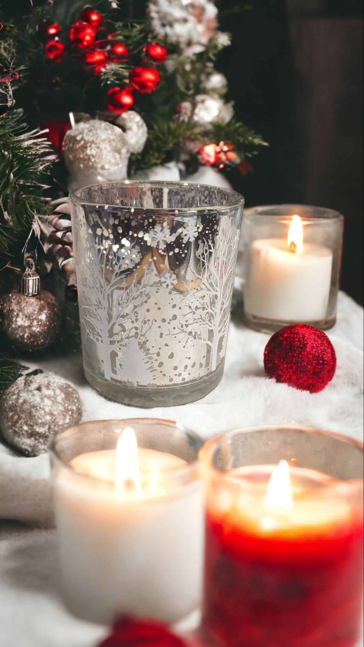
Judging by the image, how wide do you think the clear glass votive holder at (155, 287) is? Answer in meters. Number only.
0.07
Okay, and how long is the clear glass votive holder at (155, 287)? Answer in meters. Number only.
0.09
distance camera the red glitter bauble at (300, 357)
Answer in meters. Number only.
0.45
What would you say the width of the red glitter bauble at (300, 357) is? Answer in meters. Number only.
0.03
